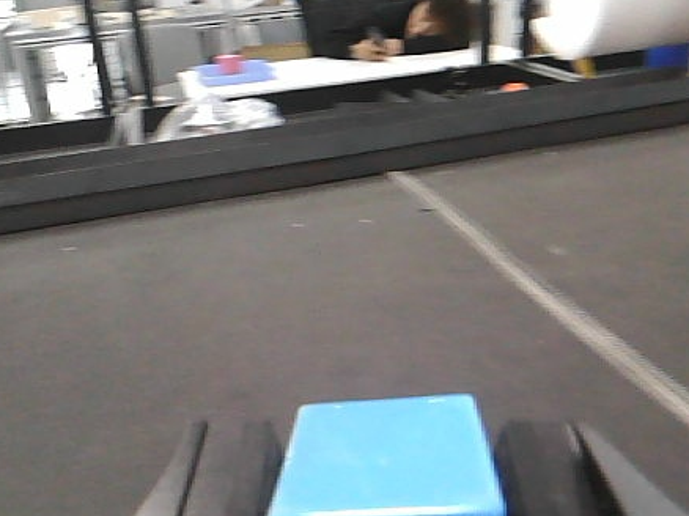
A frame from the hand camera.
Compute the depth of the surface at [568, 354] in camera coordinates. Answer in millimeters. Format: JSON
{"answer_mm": 681}
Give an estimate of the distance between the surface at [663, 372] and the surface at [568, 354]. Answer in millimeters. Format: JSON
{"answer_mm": 79}
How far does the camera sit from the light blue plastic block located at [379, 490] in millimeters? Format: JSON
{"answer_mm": 95}
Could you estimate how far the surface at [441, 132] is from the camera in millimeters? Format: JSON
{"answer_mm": 1264}
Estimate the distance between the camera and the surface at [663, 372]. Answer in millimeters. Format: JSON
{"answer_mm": 642}
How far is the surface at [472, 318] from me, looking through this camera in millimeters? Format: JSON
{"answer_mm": 758}
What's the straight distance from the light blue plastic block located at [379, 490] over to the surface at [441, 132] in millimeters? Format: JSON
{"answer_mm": 1202}
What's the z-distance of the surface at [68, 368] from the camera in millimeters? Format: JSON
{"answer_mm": 751}
